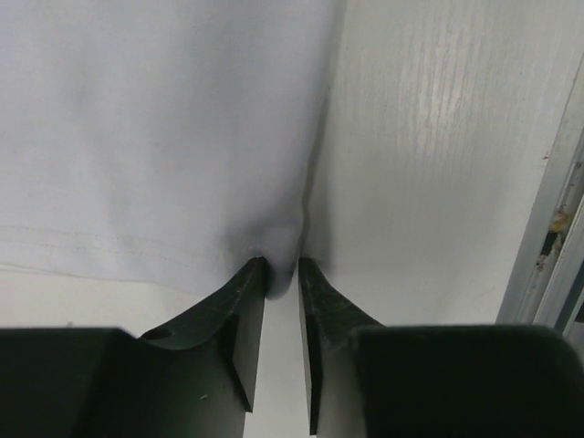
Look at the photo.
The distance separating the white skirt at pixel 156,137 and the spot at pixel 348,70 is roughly 6.9 cm.
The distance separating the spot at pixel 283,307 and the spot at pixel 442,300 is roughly 6.7 cm.
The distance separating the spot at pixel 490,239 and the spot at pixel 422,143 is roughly 4.7 cm.
